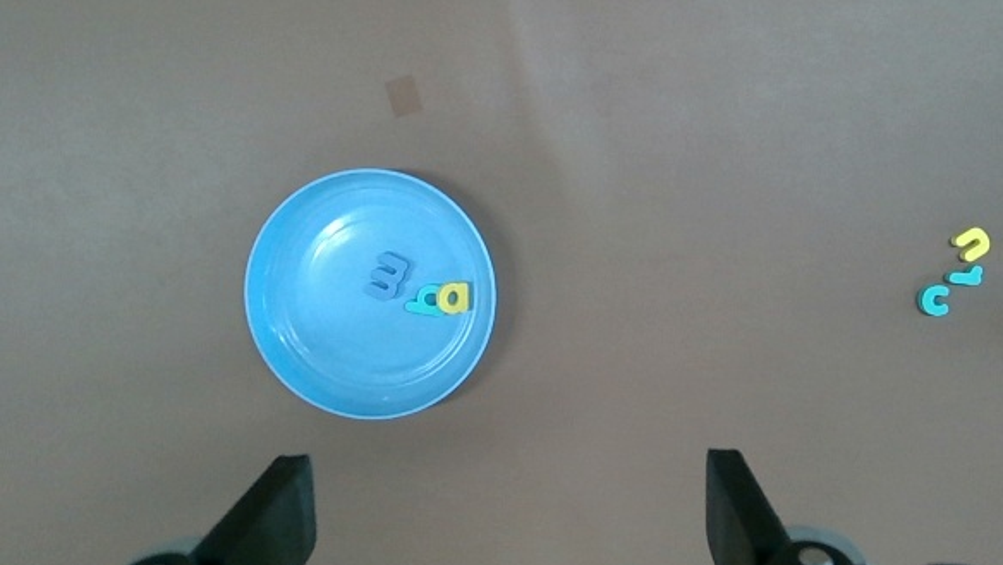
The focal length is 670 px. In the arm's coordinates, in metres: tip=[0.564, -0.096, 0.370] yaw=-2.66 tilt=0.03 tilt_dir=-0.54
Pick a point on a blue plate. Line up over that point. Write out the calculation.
Blue plate: at (311, 344)
Going straight down, the gripper lands at: (550, 261)
Gap right in the picture ≈ -0.196 m
Gap up in the picture ≈ -0.064 m
Picture right, in the arm's axes = (cos(yaw), sin(yaw)) = (cos(-2.66), sin(-2.66)) = (-0.886, -0.463)
Picture up, in the arm's axes = (-sin(yaw), cos(yaw)) = (0.463, -0.886)
Move = gap right × picture right + gap up × picture up = -0.196 × (-0.886, -0.463) + (-0.064) × (0.463, -0.886) = (0.144, 0.147) m
Target = tip + move = (0.564, -0.096) + (0.144, 0.147) = (0.708, 0.051) m
Distance to move = √(0.144² + 0.147²) = 0.206 m
Lined up before moving (within 0.02 m)? 0.206 ≥ 0.02, so no
